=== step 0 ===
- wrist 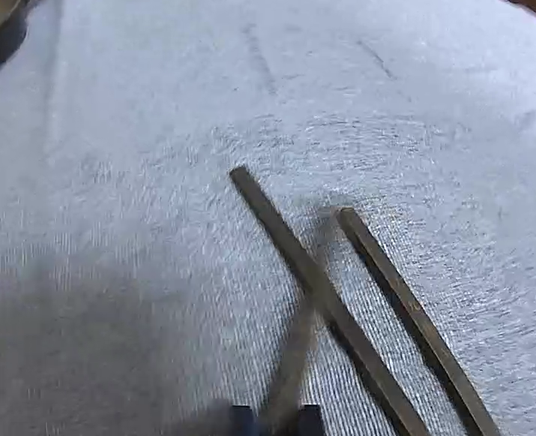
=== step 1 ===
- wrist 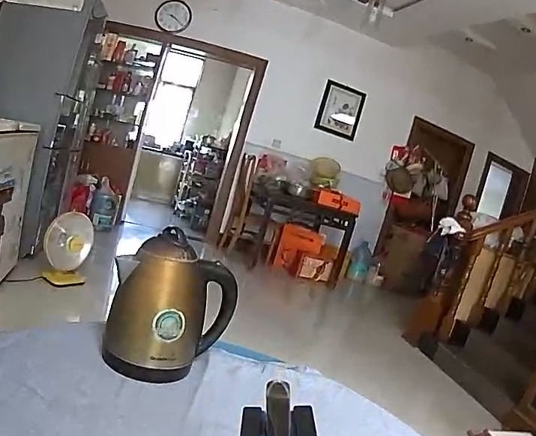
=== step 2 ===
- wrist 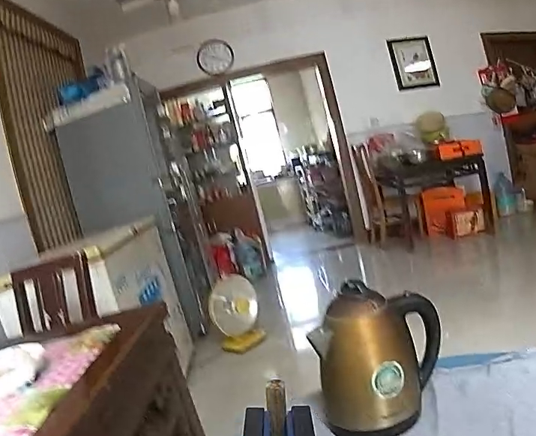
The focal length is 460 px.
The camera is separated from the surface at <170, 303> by 258.1 cm.
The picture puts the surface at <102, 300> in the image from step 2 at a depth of 164.6 cm.
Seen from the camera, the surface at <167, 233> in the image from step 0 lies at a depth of 17.1 cm.
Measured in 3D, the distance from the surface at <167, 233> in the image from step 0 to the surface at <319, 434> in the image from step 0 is 9.7 cm.
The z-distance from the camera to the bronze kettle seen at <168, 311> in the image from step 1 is 67.4 cm.
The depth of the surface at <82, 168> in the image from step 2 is 289.3 cm.
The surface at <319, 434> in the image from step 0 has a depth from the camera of 10.3 cm.
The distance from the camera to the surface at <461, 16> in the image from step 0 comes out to 33.0 cm.
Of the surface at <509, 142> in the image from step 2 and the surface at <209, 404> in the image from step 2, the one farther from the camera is the surface at <509, 142> in the image from step 2.
